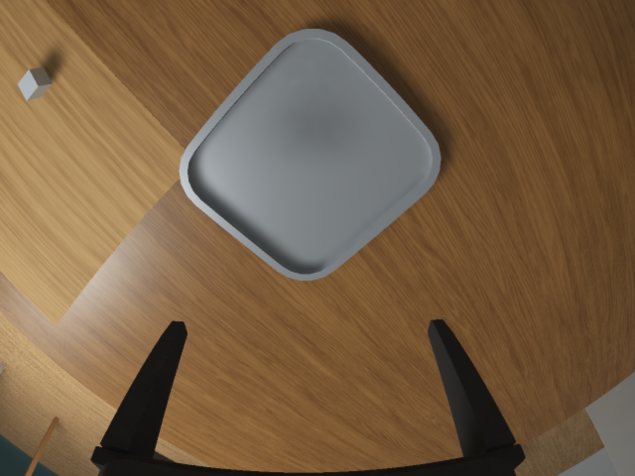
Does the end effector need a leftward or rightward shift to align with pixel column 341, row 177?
It's right for pixel column 341, row 177.
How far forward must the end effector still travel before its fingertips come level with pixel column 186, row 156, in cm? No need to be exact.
Pixel column 186, row 156: 17 centimeters.
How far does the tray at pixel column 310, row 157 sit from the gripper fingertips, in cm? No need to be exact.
The fingertips are 18 centimeters from the tray.
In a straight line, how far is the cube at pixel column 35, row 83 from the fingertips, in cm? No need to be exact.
33 centimeters, roughly.
